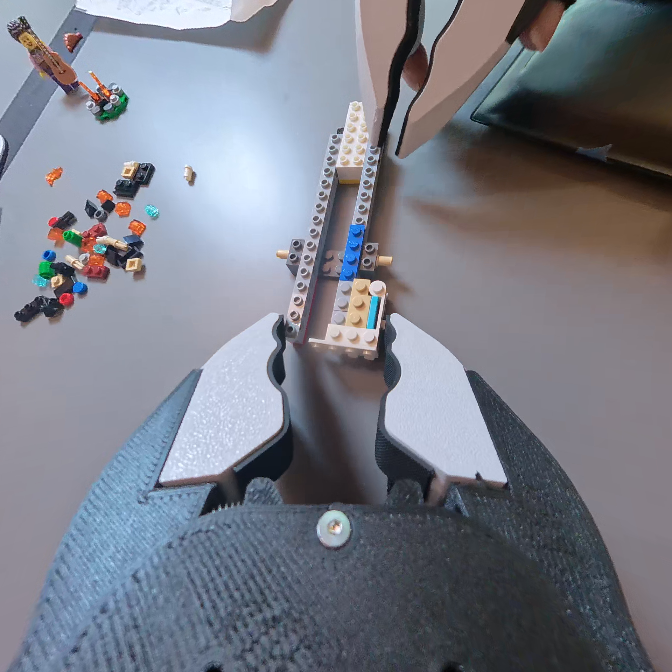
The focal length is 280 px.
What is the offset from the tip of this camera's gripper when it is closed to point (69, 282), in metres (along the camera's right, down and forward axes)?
(-0.180, -0.027, 0.047)

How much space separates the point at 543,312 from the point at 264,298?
145mm

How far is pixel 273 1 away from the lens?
0.222 m

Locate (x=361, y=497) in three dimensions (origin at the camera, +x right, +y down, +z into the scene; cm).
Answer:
(1.1, 7.4, 12.9)

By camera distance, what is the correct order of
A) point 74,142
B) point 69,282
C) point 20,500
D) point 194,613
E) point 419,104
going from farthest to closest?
point 74,142
point 69,282
point 20,500
point 419,104
point 194,613

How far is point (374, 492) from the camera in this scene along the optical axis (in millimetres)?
128

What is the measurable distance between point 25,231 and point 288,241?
0.709 feet

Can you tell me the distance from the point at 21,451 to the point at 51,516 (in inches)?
1.79

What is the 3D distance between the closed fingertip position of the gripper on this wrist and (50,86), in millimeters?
366

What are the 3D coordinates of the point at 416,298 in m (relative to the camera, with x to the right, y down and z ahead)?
(0.042, -0.020, 0.149)

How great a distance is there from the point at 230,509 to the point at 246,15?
1.045 feet

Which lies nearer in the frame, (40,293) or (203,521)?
(203,521)

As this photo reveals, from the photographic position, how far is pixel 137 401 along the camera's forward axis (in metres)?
0.162

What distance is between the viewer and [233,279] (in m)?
0.172

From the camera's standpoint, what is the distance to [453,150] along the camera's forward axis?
168mm

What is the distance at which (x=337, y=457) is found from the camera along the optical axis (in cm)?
13.5

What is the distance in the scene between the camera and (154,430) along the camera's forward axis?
7.2 cm

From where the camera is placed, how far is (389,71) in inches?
4.88

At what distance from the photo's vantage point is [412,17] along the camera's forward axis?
0.114 m

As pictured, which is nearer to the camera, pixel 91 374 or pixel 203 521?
pixel 203 521

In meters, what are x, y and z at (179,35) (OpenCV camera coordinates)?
(-0.137, -0.264, 0.247)

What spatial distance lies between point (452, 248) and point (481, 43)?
7.9 centimetres

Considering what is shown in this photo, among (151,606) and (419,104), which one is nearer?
(151,606)

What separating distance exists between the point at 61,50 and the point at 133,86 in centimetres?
12.0

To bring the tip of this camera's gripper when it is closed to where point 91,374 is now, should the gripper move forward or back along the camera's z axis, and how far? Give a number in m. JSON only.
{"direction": "forward", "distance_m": 0.027}

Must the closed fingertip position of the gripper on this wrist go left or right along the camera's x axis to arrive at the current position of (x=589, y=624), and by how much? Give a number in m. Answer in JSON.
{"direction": "right", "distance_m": 0.039}

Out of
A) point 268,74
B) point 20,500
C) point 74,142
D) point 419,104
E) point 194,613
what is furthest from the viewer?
point 74,142
